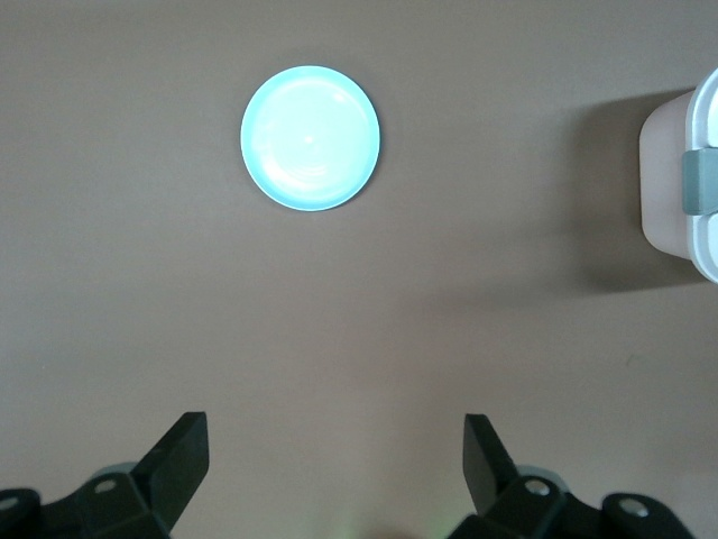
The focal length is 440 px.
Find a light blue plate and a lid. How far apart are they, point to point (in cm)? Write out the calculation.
Light blue plate: pixel (310, 124), depth ≈ 58.0 cm
Lid: pixel (701, 118), depth ≈ 42.4 cm
Offset across the image ≈ 40.6 cm
Depth offset = 58.0 - 42.4 = 15.6 cm
Straight-line distance = sqrt(offset across the image^2 + depth offset^2) = sqrt(40.6^2 + 15.6^2) = 43.5 cm
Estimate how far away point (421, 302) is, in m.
0.622
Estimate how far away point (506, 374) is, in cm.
63.5
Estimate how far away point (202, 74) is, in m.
0.581
